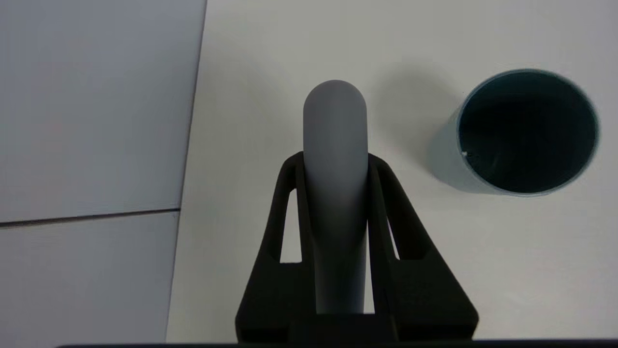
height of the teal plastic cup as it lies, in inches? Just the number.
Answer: 4.2
